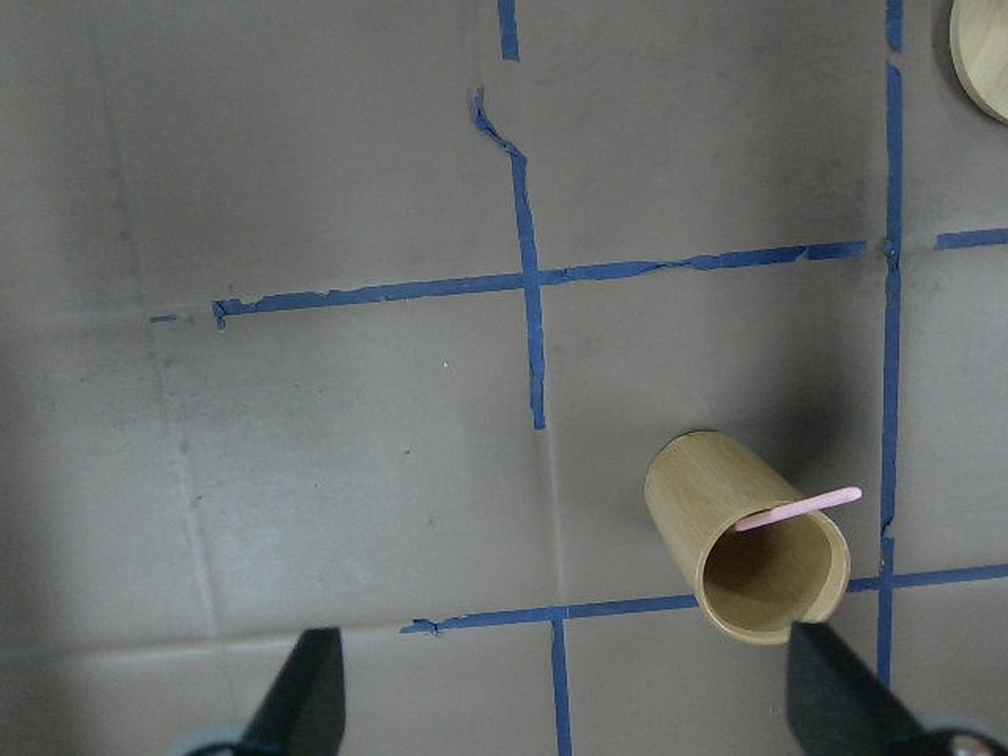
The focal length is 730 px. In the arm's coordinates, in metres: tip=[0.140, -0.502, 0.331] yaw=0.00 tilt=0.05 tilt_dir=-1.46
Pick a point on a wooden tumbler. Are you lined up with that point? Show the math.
Wooden tumbler: at (764, 578)
Where the gripper would land: (524, 394)
Error right in the image ≈ 0.141 m
Error up in the image ≈ -0.104 m
Image right, in the arm's axes = (cos(yaw), sin(yaw)) = (cos(0.00), sin(0.00)) = (1.000, 0.000)
Image up, in the arm's axes = (-sin(yaw), cos(yaw)) = (0.000, 1.000)
Move = error right * image right + error up * image up = 0.141 * (1.000, 0.000) + (-0.104) * (0.000, 1.000) = (0.141, -0.104) m
Target = tip + move = (0.140, -0.502) + (0.141, -0.104) = (0.281, -0.606) m
Length of the move = sqrt(0.141^2 + (-0.104)^2) = 0.175 m
Lined up (within 0.02 m)? 0.175 >= 0.02, so no
